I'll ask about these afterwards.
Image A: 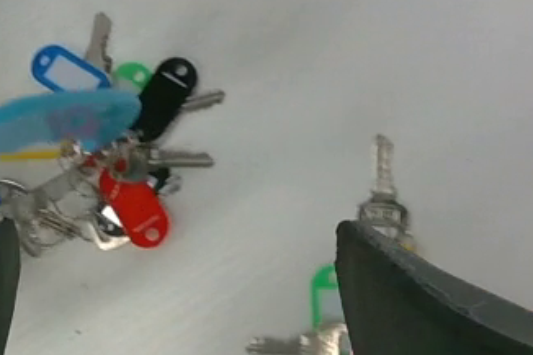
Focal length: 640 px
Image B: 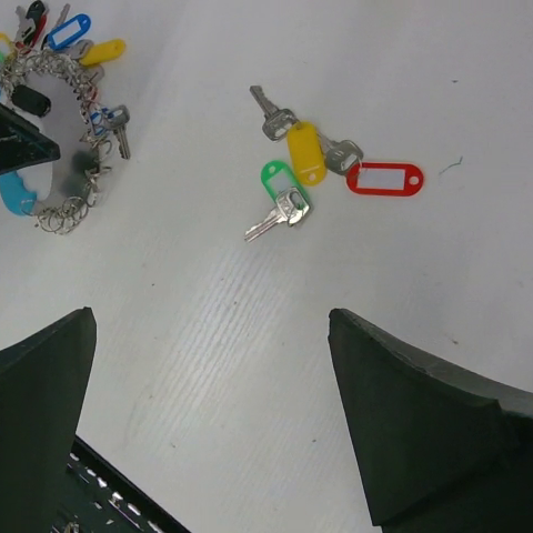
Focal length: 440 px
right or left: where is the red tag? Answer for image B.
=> right
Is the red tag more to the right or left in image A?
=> left
